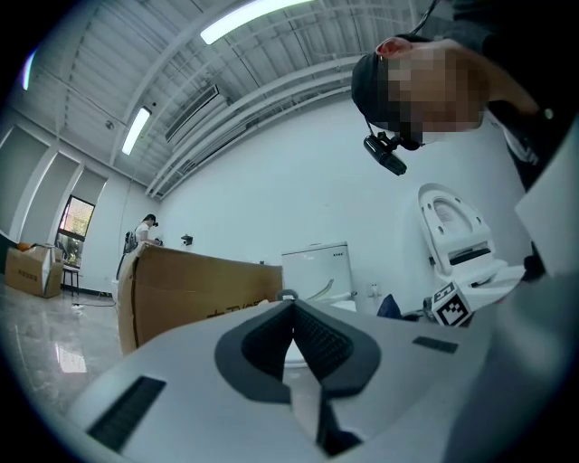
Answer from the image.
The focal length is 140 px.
(1) Please determine whether pixel (370, 208) is closer to the camera than the toilet at pixel (317, 272).
Solution: No.
(2) How far off is pixel (197, 118) from whoever took this picture in cm? No need to be exact. Number only.
Solution: 135
(3) depth check: pixel (310, 174) vs pixel (191, 146), which is farther
Solution: pixel (191, 146)
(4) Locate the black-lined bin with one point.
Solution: Not in view.
